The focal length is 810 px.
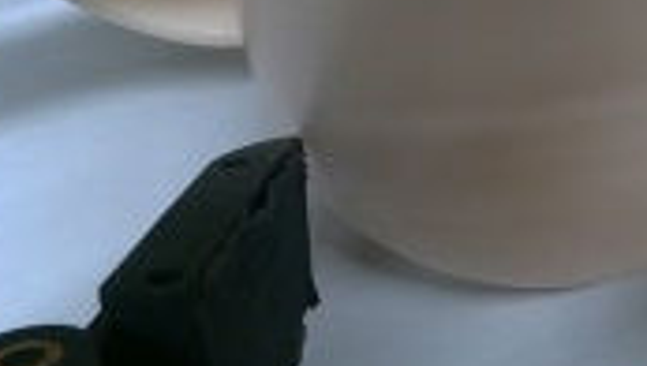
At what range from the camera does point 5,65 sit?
0.487 ft

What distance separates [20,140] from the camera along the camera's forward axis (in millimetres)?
140

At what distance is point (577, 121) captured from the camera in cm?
7.2

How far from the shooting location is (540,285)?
112 mm

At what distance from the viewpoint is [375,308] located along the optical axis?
117mm

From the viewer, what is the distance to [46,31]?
0.15m

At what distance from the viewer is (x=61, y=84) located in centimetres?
14.4

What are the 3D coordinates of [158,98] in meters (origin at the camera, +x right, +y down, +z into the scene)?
(-0.026, -0.014, 0.140)

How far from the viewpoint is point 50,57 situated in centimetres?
14.8

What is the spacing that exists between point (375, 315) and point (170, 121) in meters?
0.05

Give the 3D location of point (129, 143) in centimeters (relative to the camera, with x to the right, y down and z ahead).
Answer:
(-3.0, -0.6, 13.7)

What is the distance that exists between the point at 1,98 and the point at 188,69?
0.03 metres

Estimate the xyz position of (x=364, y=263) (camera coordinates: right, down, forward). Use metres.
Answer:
(0.006, 0.011, 0.114)

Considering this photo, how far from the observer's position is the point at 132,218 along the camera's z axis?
13.0 cm

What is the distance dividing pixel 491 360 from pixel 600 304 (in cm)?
1.7
